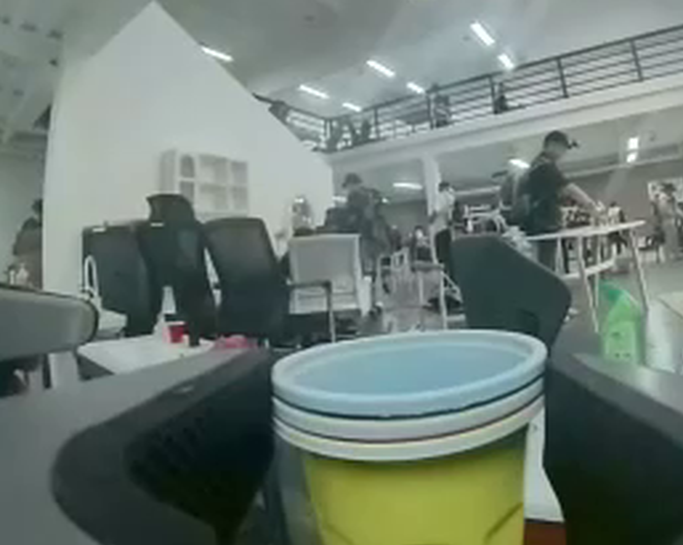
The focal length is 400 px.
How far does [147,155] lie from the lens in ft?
12.45

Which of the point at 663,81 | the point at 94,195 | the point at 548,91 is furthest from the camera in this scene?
the point at 548,91

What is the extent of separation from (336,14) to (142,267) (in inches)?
269.27

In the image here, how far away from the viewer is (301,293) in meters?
2.60

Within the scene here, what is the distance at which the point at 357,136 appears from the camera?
301.64 inches

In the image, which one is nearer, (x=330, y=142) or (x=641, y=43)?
(x=641, y=43)

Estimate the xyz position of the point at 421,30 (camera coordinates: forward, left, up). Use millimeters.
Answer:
(6267, -1361, 4355)

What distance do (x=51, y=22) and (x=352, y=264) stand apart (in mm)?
2985

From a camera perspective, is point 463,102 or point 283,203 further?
point 463,102

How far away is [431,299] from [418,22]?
20.246 feet

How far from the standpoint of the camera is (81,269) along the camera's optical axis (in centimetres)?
281.0

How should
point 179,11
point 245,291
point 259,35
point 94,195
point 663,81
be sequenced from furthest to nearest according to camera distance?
point 259,35, point 179,11, point 663,81, point 94,195, point 245,291

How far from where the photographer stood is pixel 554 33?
5.05 meters

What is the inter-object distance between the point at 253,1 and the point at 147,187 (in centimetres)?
478.7

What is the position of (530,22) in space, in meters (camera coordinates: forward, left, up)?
(5.196, -3.056, 4.012)

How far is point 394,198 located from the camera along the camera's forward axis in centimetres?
756.9

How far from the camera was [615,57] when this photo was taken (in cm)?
456.6

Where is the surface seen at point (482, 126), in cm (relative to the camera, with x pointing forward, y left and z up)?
(597.1, -229.5, 234.4)

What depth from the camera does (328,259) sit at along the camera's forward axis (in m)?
2.55

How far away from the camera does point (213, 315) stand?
7.260 ft

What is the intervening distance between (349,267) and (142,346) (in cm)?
130.1

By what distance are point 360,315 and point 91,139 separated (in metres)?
2.69

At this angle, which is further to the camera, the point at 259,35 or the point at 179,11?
the point at 259,35
